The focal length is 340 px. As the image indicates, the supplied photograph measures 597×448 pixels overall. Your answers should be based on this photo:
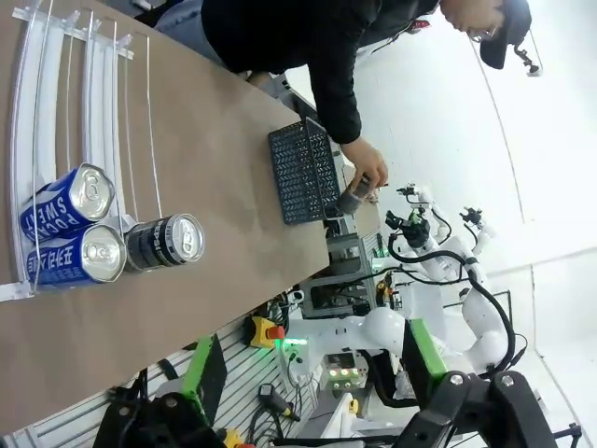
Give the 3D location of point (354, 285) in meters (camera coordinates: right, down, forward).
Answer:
(0.454, 0.400, 3.042)

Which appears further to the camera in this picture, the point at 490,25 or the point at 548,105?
the point at 548,105

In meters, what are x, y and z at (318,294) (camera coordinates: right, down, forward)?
(0.127, 0.511, 3.214)

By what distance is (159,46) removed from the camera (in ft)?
1.786

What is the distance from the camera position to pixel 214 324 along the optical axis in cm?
59.9

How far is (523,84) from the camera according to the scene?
3773 millimetres

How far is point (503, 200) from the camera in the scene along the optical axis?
420.9cm

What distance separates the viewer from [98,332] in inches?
14.51

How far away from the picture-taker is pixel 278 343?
1066mm

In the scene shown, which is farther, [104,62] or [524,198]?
[524,198]

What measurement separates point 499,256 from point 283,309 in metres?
4.134

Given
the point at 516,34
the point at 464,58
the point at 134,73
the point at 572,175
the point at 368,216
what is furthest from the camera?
the point at 464,58

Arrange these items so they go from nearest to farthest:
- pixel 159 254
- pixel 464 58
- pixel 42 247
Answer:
pixel 42 247
pixel 159 254
pixel 464 58

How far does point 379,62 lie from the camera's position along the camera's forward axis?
15.348ft

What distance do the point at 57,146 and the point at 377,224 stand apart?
130.48 inches

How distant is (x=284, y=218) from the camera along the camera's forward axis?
3.175ft

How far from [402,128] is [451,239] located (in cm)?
402.4

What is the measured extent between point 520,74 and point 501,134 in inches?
39.37

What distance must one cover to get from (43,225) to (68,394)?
0.667 feet

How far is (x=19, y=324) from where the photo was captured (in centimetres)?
26.5

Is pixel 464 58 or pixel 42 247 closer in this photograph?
pixel 42 247

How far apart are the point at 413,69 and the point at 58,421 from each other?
17.737 ft

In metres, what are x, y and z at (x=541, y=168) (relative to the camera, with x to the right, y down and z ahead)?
(3.340, -1.031, 3.884)
